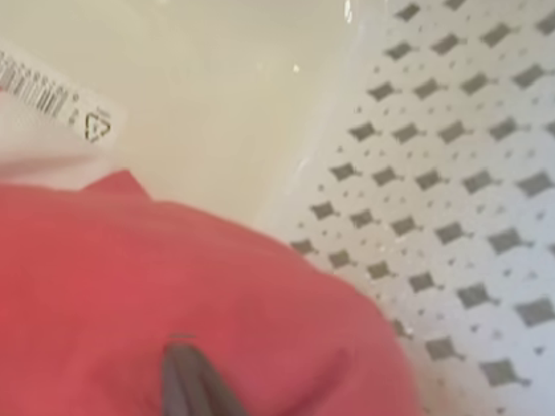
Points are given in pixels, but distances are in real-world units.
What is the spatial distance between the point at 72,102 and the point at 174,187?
4.6cm

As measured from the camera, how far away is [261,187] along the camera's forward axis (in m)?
0.241

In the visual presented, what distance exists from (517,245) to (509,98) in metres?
0.038

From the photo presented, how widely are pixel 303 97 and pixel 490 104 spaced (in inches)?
2.85

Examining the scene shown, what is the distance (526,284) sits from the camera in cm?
15.6

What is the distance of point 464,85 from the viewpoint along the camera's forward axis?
0.194m

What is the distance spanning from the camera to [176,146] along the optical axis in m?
0.231

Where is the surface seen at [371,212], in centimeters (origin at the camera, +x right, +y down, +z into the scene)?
(2.5, 0.2, 20.8)

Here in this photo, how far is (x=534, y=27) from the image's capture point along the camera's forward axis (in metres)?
0.179

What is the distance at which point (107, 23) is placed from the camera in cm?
22.1

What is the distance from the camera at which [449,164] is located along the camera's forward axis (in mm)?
190

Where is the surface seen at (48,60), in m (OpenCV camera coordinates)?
(-0.075, -0.051, 0.214)

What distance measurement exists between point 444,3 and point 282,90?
59 millimetres

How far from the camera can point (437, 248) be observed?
7.12 inches

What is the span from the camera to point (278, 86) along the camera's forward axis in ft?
0.792

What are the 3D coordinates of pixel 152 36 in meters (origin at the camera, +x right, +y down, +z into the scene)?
(-0.042, -0.058, 0.226)
